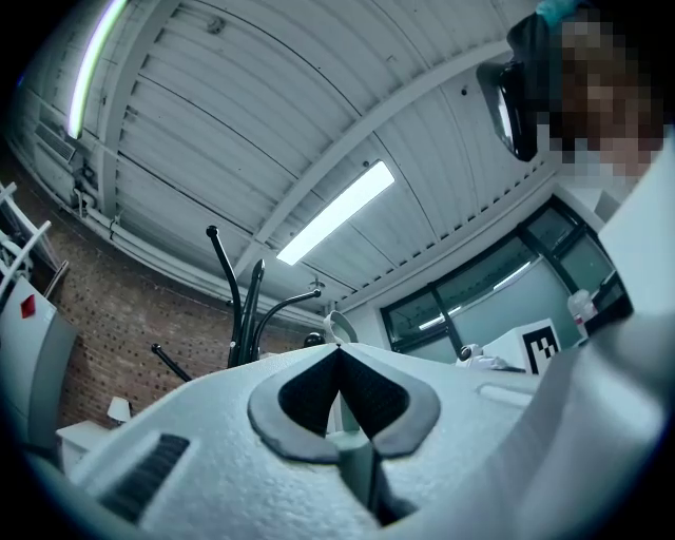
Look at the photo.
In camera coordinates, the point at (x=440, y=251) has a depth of 205 cm.
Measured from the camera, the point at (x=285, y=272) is 213 cm away.
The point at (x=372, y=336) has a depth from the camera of 228 cm.
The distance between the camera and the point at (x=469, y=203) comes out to 159 cm.
